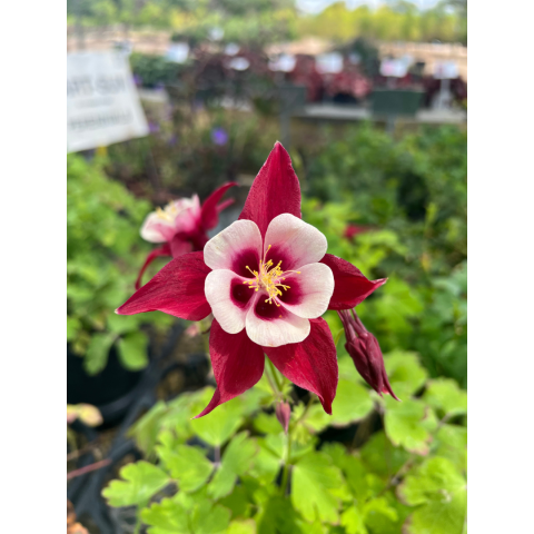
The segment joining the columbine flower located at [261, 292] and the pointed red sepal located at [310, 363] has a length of 2.7 centimetres.
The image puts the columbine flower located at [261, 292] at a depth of 20.9 centimetres.
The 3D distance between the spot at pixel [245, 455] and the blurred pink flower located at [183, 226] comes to 8.7 centimetres.
